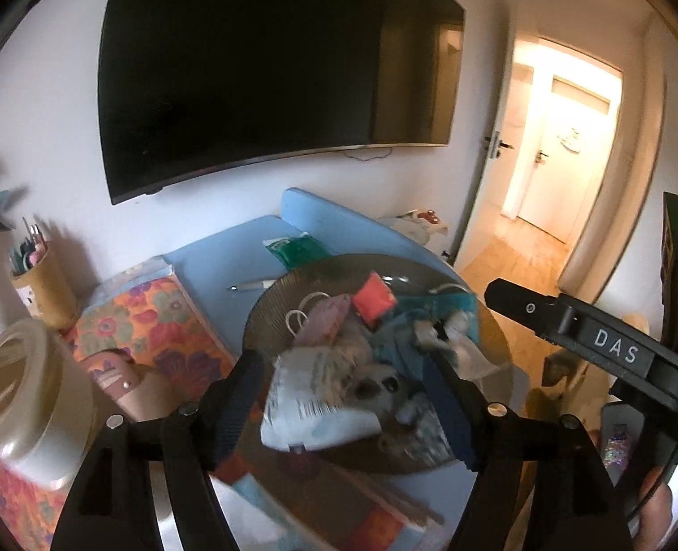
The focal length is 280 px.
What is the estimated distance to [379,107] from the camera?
0.517m

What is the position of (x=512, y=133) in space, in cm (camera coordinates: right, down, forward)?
(109.9, -91.2, 132.5)

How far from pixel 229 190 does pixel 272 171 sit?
10.3cm

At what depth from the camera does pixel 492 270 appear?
6.468 feet

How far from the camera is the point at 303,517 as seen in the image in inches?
6.21

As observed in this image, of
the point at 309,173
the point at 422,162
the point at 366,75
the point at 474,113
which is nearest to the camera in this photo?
the point at 366,75

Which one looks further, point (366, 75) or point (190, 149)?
point (366, 75)

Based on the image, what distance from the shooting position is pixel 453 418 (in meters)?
0.076

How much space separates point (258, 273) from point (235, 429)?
36.2cm

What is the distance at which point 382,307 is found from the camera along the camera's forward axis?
0.310 m

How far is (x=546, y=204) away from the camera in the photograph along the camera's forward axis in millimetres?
2676

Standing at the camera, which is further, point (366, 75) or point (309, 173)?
point (309, 173)

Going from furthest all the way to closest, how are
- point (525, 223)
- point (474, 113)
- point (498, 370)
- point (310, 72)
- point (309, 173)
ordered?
1. point (525, 223)
2. point (474, 113)
3. point (309, 173)
4. point (310, 72)
5. point (498, 370)

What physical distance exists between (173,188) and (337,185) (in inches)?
16.77

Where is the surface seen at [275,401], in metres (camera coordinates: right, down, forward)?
(-0.041, 0.081, 0.160)

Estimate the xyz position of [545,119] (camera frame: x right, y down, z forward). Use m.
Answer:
(2.448, -1.881, 2.190)

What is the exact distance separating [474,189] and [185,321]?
1.794 m

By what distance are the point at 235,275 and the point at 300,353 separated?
0.249 meters

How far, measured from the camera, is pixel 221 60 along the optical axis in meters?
0.258

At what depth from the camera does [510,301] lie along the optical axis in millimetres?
131

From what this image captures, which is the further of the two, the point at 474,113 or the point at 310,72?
the point at 474,113

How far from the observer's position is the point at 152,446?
0.181ft

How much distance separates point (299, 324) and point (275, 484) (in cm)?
17.7
